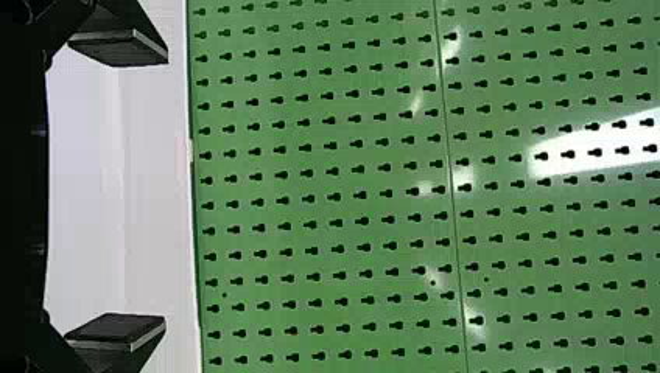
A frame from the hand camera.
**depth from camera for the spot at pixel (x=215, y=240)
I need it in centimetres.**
66.3 cm

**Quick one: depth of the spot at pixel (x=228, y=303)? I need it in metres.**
0.655 m

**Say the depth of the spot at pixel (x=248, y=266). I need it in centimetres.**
65.7 cm

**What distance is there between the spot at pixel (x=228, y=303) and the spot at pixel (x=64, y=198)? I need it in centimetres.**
36.9 cm

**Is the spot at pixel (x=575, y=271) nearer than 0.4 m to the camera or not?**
No

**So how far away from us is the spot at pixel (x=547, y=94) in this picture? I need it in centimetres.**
65.0 cm

